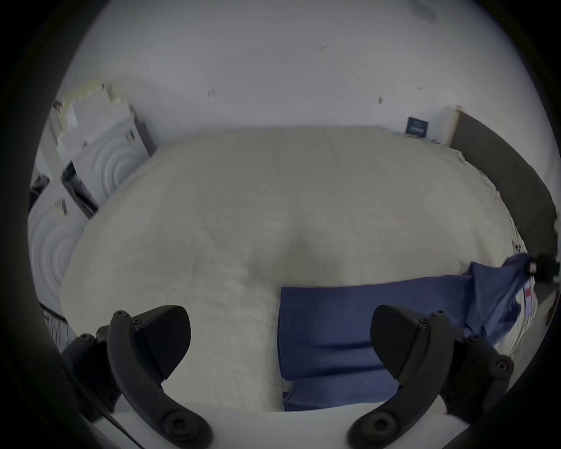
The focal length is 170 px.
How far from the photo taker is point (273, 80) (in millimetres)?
670

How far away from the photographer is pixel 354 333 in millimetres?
199

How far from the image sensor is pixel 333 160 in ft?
1.609

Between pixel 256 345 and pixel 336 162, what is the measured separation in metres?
0.513

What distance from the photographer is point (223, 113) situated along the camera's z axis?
83.2cm

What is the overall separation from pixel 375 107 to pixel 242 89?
2.537 ft

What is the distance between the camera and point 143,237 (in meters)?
0.342

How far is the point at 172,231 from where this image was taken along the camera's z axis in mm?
348

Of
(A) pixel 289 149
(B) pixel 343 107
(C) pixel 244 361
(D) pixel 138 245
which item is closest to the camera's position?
(C) pixel 244 361

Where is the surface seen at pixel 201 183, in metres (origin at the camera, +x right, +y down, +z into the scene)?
(-0.246, -0.128, 0.463)

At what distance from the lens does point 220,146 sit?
0.642 m

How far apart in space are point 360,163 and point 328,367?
537 millimetres

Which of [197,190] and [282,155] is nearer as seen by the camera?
[197,190]

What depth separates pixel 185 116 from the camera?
0.830 meters

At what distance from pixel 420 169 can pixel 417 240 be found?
0.364 meters

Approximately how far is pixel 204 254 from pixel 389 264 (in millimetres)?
357

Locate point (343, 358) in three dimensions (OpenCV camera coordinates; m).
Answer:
(0.090, 0.193, 0.177)

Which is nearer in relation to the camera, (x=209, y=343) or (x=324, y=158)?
(x=209, y=343)

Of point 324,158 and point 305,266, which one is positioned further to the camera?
point 324,158

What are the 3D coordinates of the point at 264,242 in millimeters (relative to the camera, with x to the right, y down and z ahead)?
(-31, 34, 312)

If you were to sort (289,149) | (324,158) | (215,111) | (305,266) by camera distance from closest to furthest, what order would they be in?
(305,266) → (324,158) → (289,149) → (215,111)

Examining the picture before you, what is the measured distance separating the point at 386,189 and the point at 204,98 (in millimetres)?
1072

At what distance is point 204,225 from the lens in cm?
35.0
